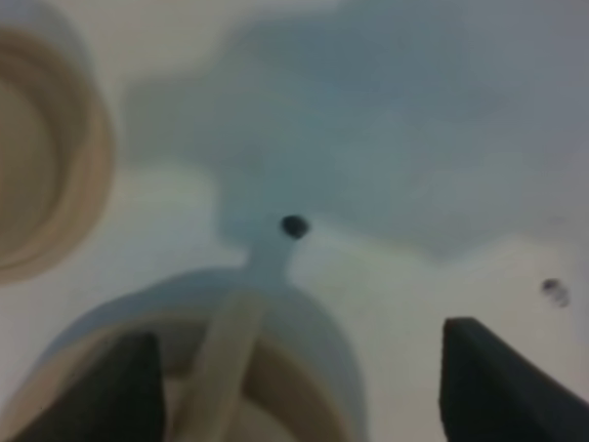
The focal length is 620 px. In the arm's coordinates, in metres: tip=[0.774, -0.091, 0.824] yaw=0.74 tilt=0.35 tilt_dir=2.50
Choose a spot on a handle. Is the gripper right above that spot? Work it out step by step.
Handle: pixel (225, 354)
Where the gripper would land: (289, 288)
Offset right in the picture ≈ -0.017 m
Offset up in the picture ≈ -0.014 m
Picture right, in the arm's axes = (cos(yaw), sin(yaw)) = (cos(0.74), sin(0.74)) = (0.738, 0.674)
Picture up, in the arm's axes = (-sin(yaw), cos(yaw)) = (-0.674, 0.738)
Move = offset right × picture right + offset up × picture up = -0.017 × (0.738, 0.674) + (-0.014) × (-0.674, 0.738) = (-0.003, -0.022) m
Target = tip + move = (0.774, -0.091) + (-0.003, -0.022) = (0.771, -0.113) m
Length of the move = √((-0.003)² + (-0.022)²) = 0.022 m
Lined up (within 0.02 m)? 0.022 ≥ 0.02, so no
